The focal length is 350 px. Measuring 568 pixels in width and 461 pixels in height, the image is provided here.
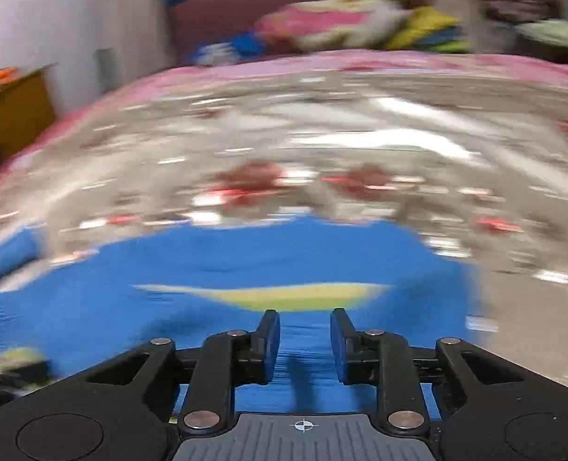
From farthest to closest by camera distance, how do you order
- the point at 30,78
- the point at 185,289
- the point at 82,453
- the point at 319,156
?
the point at 30,78
the point at 319,156
the point at 185,289
the point at 82,453

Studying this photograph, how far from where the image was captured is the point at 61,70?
1694mm

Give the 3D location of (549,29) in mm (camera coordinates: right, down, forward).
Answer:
(1040, -817, 914)

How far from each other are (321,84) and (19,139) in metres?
1.236

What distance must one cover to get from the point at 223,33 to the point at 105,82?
3.062ft

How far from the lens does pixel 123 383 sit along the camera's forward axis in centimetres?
7.4

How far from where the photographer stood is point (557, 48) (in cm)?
85.9

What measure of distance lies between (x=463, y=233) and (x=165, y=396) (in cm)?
28.4

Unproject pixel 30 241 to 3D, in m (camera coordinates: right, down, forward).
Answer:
(-0.303, 0.012, 0.336)

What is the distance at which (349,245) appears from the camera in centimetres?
27.1

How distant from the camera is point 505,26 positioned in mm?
1247

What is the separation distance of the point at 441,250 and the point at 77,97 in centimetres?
236.3

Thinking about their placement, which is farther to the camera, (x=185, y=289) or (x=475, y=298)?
(x=185, y=289)

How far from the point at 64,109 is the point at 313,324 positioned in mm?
2272

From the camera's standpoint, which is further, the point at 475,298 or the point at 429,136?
the point at 429,136

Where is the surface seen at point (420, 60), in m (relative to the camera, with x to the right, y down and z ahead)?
(0.363, -0.465, 0.816)

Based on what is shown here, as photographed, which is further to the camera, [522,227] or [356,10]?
[356,10]

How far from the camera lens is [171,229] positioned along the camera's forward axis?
32.4 cm

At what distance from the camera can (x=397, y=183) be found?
0.357 metres

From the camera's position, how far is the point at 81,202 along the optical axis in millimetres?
419

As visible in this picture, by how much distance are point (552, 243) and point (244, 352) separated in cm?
30.0

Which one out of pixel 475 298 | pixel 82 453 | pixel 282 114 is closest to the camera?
pixel 82 453

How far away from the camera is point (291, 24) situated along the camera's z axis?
4.655 feet
